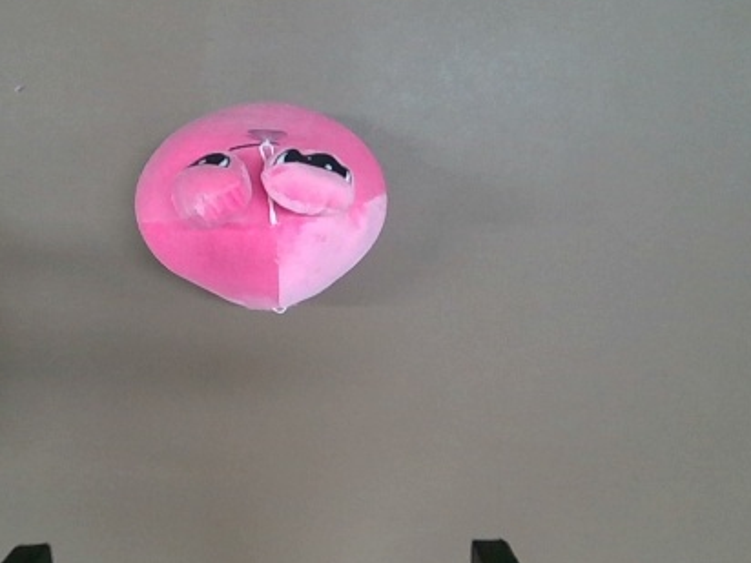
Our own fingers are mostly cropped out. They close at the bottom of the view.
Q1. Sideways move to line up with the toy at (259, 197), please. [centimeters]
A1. Left by 1.9 centimeters

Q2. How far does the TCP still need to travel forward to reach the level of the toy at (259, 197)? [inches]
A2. 11.7 inches

